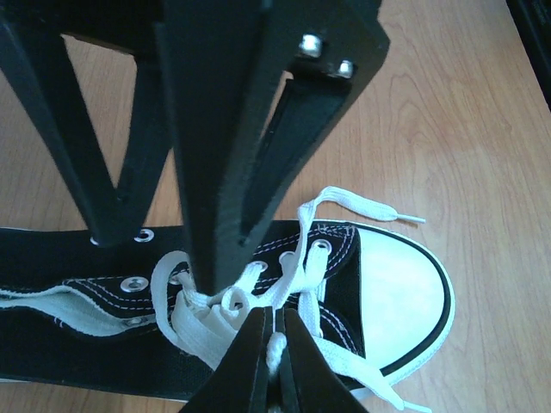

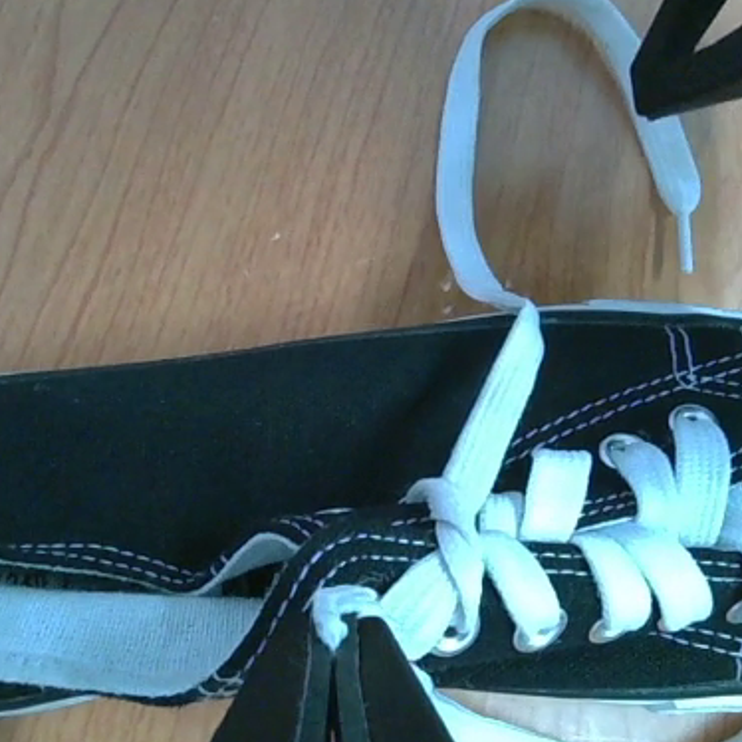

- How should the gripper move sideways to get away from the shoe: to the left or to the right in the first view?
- left
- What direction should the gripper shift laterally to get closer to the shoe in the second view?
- right
